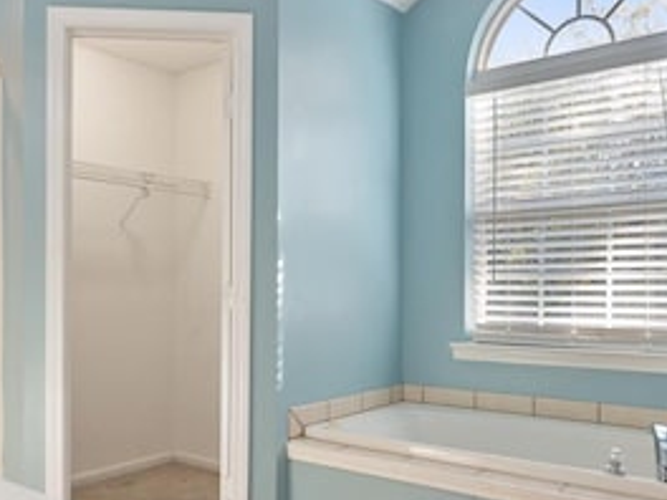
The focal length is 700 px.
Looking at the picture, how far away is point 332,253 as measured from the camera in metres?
2.93

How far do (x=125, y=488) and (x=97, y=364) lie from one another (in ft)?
2.38

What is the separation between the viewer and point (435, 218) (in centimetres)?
337

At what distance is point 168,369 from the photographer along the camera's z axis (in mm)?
4375

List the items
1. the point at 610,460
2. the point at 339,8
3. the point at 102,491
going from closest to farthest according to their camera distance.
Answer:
the point at 610,460 → the point at 339,8 → the point at 102,491

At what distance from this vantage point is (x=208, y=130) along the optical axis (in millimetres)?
4389

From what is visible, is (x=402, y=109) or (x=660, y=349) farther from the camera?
(x=402, y=109)

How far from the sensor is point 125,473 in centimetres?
404

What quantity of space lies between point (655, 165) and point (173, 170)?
110 inches

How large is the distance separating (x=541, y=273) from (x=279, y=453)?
55.3 inches

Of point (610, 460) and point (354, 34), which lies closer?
point (610, 460)

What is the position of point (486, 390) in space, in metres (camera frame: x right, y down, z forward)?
(0.67, 0.64, 3.18)

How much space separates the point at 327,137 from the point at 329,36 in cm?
42

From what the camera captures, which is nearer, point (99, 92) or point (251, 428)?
point (251, 428)

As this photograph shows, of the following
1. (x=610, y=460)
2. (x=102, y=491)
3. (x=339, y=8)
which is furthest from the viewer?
(x=102, y=491)

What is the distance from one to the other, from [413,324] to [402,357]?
0.17m

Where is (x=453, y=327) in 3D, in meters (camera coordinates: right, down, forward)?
(0.54, 0.37, 3.30)

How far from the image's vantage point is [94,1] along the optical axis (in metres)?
2.55

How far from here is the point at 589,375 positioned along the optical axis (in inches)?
116

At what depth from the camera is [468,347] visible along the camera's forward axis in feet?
10.5

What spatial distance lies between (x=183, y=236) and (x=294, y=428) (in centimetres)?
213

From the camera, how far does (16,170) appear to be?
254 centimetres

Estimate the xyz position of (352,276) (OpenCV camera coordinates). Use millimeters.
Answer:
(69, 123, 3053)
